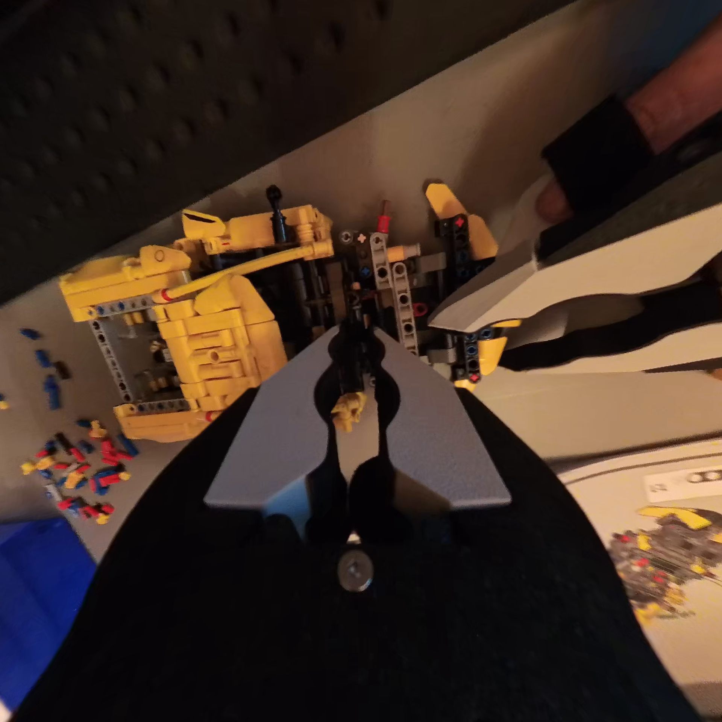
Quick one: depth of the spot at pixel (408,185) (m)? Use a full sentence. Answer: The camera sees the spot at pixel (408,185) at a depth of 0.166 metres.
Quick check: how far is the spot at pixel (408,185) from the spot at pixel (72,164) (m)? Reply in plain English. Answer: Straight-line distance, the spot at pixel (408,185) to the spot at pixel (72,164): 0.197 metres.
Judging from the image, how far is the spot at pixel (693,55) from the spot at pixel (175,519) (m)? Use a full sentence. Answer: As the crow flies, the spot at pixel (693,55) to the spot at pixel (175,519) is 0.166 metres.
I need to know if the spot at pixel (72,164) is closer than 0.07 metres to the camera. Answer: no
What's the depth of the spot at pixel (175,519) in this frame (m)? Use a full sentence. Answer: In camera coordinates, the spot at pixel (175,519) has a depth of 0.061 metres.
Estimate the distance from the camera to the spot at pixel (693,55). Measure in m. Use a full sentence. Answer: The picture puts the spot at pixel (693,55) at a depth of 0.078 metres.
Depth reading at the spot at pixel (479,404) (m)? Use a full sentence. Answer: The distance from the camera to the spot at pixel (479,404) comes out to 0.089 metres.
